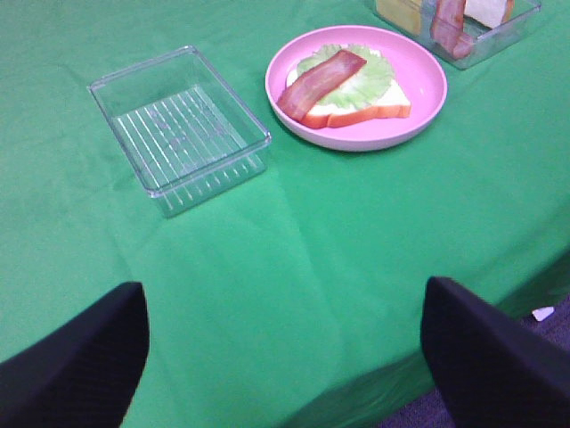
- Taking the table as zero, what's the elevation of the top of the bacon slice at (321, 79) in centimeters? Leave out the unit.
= 3.3
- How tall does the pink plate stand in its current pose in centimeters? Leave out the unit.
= 3.1
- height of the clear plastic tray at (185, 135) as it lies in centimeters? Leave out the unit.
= 4.9
